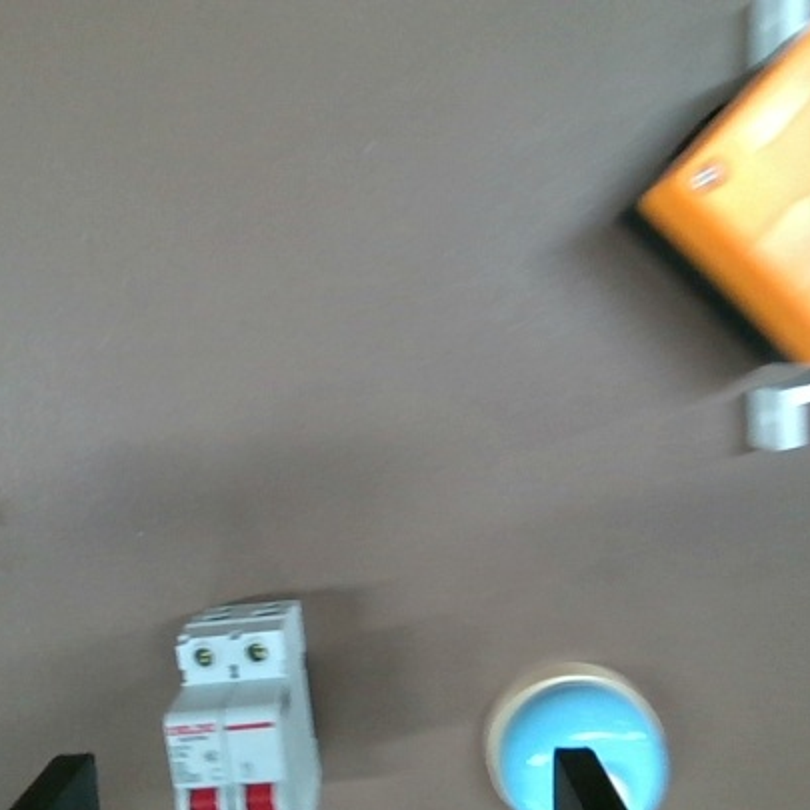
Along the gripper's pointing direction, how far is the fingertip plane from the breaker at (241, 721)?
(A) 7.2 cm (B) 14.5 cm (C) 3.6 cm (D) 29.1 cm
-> A
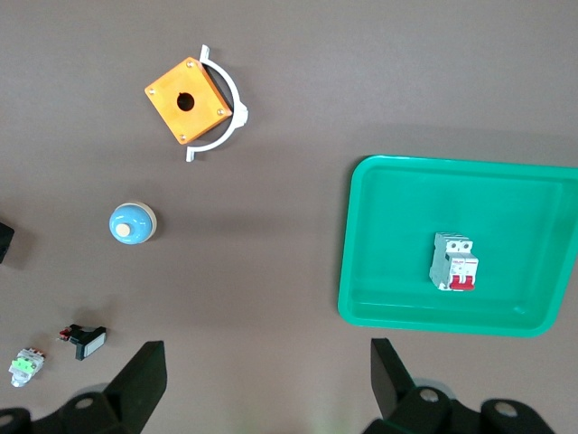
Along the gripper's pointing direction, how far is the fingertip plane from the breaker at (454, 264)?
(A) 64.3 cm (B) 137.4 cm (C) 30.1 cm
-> C
